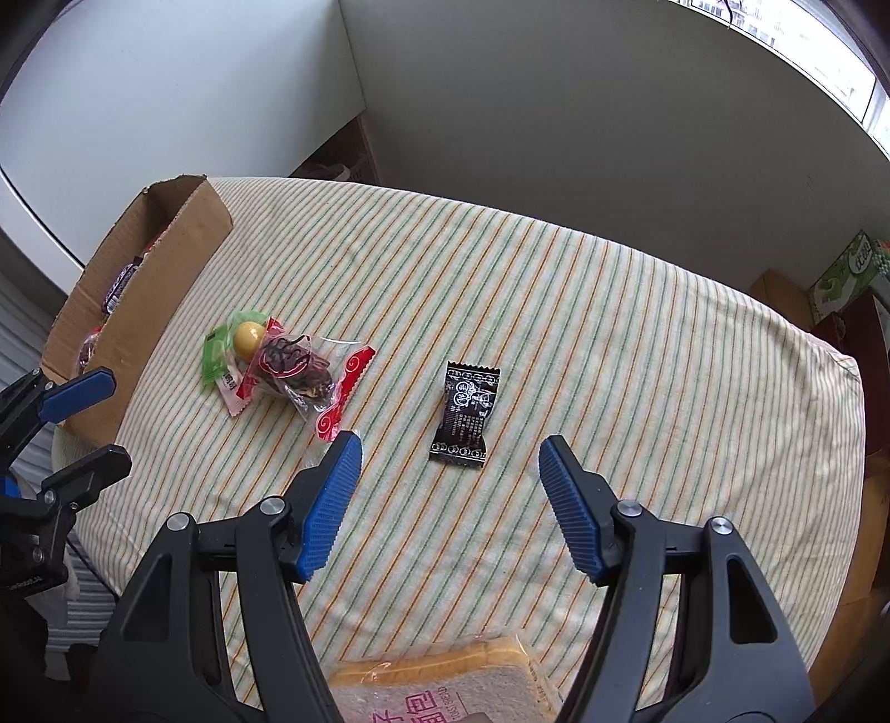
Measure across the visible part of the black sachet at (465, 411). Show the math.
Real span ~ 5.2 cm
Edges: (456, 464), (473, 365)
Span in pixels = sqrt((473 - 456)**2 + (464 - 365)**2) = 100 px
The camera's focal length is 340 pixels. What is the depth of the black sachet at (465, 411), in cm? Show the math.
Distance = focal length * real span / span in pixels = 340 * 5.2 / 100 = 17.7 cm
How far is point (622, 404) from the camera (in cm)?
17.2
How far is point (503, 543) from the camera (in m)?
0.15
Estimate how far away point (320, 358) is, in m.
0.17
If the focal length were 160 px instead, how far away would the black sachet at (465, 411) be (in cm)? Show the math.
Distance = focal length * real span / span in pixels = 160 * 5.2 / 100 = 8.3 cm
